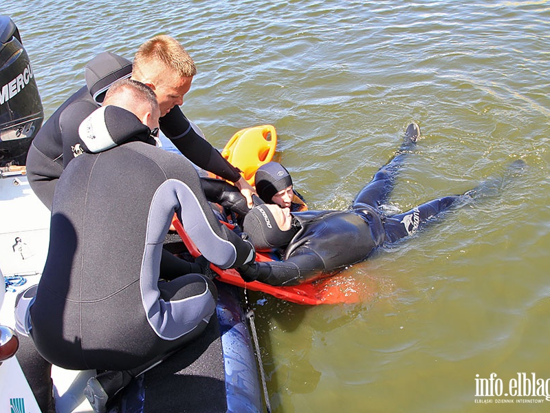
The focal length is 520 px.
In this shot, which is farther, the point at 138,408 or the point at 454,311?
the point at 454,311

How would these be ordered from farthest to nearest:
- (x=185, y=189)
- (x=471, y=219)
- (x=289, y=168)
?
(x=289, y=168), (x=471, y=219), (x=185, y=189)

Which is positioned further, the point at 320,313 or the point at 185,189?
the point at 320,313

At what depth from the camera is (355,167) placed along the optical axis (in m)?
5.37

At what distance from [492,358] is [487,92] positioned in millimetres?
3876

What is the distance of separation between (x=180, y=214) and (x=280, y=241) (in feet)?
4.92

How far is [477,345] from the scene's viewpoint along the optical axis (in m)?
3.38

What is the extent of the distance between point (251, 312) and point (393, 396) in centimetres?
102

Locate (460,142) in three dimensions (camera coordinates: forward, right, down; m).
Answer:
(5.50, 1.96, -0.68)

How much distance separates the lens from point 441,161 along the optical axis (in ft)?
17.4

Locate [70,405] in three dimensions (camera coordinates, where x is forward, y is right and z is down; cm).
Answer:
(264, -104, 101)

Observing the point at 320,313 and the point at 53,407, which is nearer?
the point at 53,407

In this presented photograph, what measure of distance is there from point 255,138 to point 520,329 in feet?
9.48

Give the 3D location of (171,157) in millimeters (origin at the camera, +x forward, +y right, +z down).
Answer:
(2386, -473, -221)

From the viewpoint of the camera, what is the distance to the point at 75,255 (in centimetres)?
227

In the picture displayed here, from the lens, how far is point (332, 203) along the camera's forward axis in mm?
4946

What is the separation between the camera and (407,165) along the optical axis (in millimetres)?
5283

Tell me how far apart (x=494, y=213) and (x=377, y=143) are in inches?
63.5

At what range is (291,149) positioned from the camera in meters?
5.84

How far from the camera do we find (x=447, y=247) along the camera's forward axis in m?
4.22

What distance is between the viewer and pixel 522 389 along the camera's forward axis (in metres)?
3.09

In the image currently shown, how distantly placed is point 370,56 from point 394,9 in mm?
1889

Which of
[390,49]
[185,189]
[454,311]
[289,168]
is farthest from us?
[390,49]
